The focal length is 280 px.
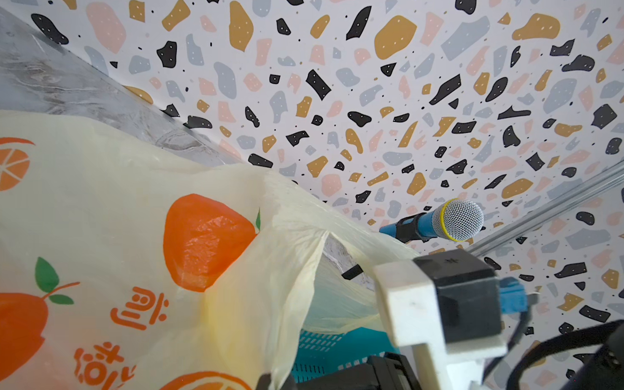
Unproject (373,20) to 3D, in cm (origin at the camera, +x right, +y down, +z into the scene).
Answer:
(9.3, -25.4, 49.8)

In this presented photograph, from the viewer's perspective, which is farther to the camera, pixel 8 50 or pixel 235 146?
pixel 235 146

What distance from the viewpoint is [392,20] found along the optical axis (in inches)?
19.78

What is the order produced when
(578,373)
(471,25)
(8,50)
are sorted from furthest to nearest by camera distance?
1. (471,25)
2. (8,50)
3. (578,373)

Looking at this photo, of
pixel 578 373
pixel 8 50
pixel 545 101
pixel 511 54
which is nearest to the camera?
pixel 578 373

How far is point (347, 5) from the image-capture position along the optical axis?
0.479m

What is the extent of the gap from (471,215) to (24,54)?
62.2 centimetres

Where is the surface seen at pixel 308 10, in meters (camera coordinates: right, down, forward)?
(-0.010, -0.261, 0.474)

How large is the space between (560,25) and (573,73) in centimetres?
10.3

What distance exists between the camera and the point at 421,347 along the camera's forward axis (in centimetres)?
12.7

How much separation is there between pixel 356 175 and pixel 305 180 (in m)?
0.118

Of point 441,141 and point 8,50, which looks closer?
point 8,50

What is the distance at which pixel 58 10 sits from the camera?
16.48 inches

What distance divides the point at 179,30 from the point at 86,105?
7.06 inches

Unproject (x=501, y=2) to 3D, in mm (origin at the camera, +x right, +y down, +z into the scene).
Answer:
(285, -271, 511)

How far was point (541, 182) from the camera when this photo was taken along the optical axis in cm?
76.5

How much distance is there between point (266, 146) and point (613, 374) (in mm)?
557

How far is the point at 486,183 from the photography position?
0.748 metres

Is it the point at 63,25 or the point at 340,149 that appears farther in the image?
the point at 340,149

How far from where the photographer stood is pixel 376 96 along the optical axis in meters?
0.577

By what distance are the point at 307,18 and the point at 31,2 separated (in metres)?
0.409

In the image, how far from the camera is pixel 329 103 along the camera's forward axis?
0.571m

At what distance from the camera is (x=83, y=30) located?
0.437m
